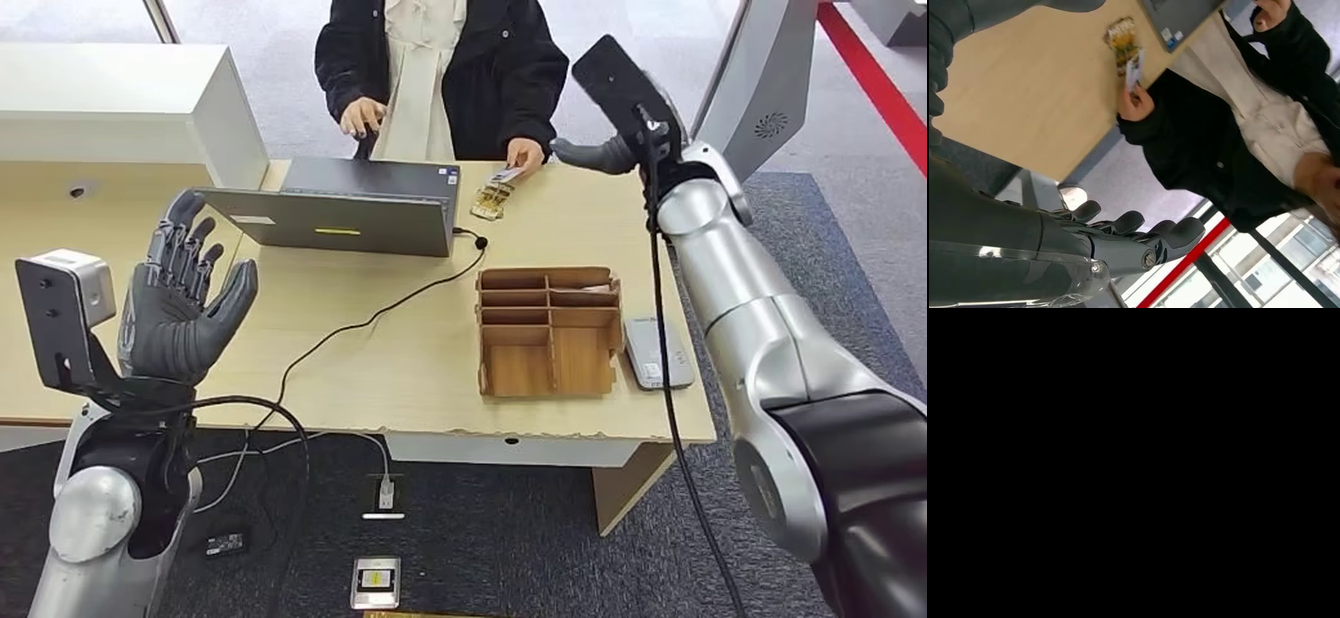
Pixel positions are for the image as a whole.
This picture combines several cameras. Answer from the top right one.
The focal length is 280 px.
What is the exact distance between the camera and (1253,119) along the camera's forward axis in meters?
0.69

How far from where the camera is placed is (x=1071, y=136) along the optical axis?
618 mm

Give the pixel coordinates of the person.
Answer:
(1242,148)

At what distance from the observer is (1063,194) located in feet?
6.48

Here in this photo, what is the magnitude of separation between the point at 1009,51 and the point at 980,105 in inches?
4.13

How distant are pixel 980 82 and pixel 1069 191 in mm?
1601

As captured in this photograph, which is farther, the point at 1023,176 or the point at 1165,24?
the point at 1023,176

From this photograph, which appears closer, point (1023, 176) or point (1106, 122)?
point (1106, 122)

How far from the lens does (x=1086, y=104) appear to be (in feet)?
1.92

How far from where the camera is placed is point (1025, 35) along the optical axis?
0.43 metres

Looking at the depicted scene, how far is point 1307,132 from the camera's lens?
0.66 meters

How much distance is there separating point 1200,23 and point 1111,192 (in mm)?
1943

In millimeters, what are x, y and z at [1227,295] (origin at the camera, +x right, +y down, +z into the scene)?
(1109, 1690, 3290)

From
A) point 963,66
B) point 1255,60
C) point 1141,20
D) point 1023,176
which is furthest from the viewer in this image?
point 1023,176

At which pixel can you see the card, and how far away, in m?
(1133, 71), 0.580 m

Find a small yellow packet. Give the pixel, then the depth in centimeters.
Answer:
[1121,38], 52.4 centimeters

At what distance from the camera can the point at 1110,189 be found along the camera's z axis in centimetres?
237.9

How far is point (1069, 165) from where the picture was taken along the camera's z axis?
670 mm

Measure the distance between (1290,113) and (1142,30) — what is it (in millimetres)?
403

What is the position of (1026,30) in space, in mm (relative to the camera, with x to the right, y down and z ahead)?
(-171, -195, 432)
